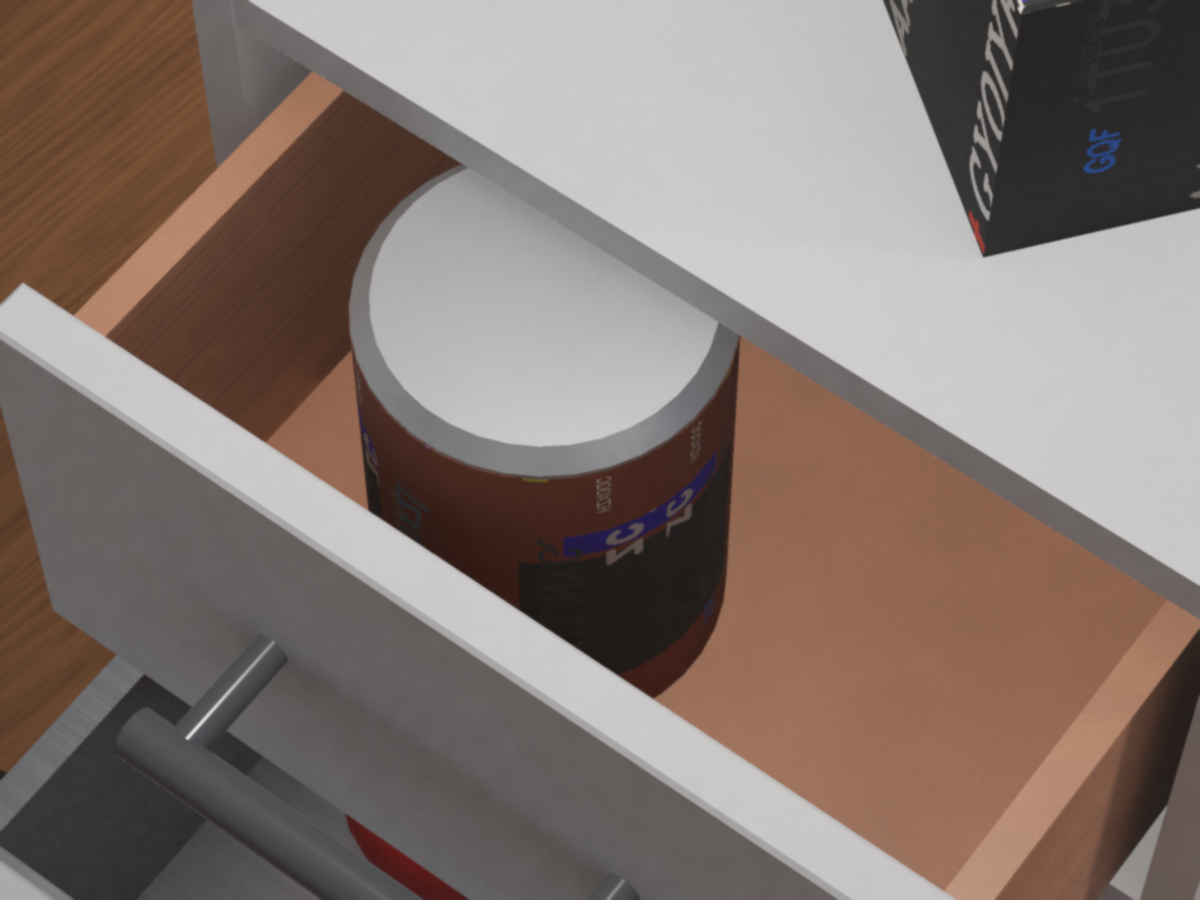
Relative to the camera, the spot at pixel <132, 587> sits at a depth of 76.1 centimetres.
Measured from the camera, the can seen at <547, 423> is 69.7 centimetres away.
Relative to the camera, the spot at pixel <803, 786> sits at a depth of 78.1 centimetres.
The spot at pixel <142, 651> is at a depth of 78.6 centimetres.
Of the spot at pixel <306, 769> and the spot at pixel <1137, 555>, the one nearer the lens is the spot at pixel <1137, 555>.
